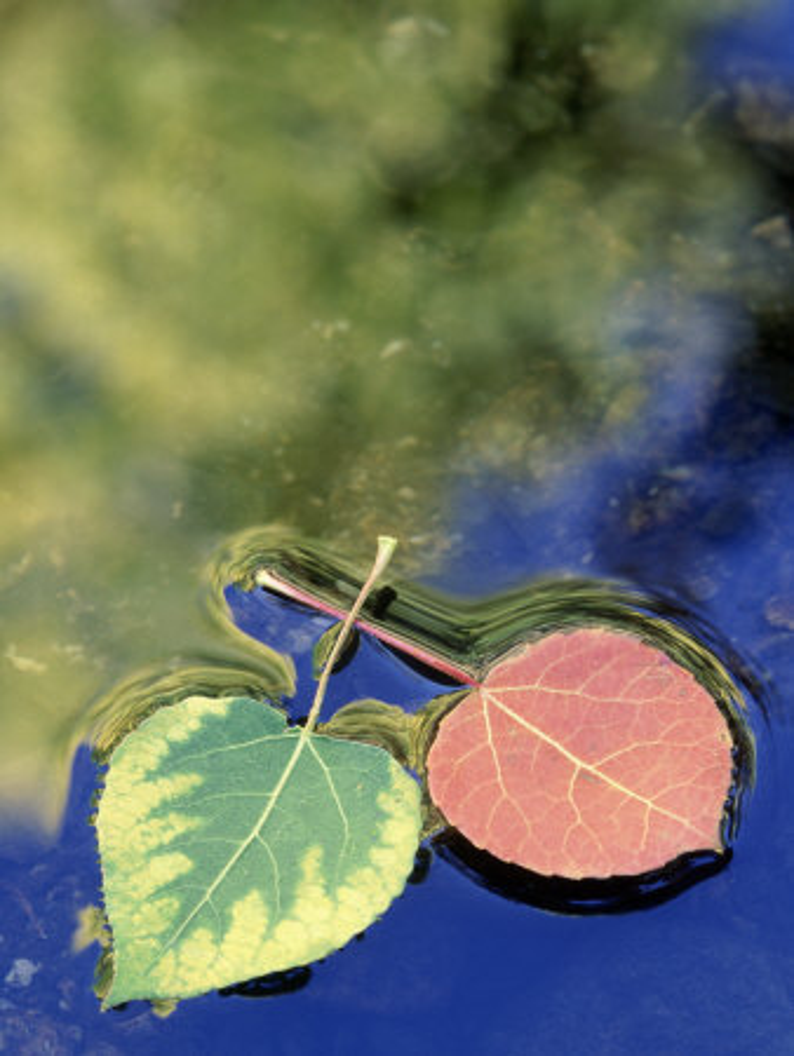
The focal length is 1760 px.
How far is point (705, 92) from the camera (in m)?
0.381
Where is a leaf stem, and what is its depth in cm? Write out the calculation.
Location: (348, 625)
Edges: (304, 730), (391, 536)
Apparent size = sqrt((391 - 304)**2 + (730 - 536)**2) = 213 px
True size ~ 3.6 cm
Depth = focal length * true size / apparent size = 1760 * 3.6 / 213 = 29.7 cm
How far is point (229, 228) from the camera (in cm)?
36.1
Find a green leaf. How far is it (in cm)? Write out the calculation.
Location: (245, 845)
Edges: (106, 902), (409, 777)
Apparent size = sqrt((409 - 106)**2 + (902 - 777)**2) = 328 px
True size ~ 4.9 cm
Depth = focal length * true size / apparent size = 1760 * 4.9 / 328 = 26.3 cm
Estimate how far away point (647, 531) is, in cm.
30.9
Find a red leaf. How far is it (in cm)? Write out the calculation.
Location: (586, 759)
Edges: (428, 759), (731, 759)
Apparent size = 731 - 428 = 303 px
True size ~ 4.6 cm
Depth = focal length * true size / apparent size = 1760 * 4.6 / 303 = 26.7 cm
